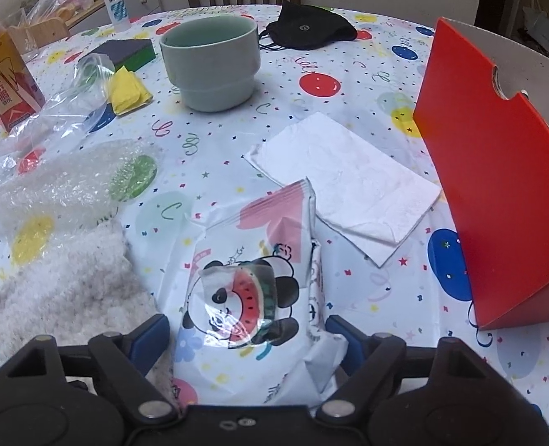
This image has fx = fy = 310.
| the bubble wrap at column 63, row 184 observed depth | 22.5 cm |
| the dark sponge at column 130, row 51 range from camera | 32.7 cm |
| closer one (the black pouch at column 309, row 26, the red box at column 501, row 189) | the red box |
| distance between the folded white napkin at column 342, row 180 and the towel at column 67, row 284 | 19.4 cm |
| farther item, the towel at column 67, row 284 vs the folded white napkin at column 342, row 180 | the folded white napkin |
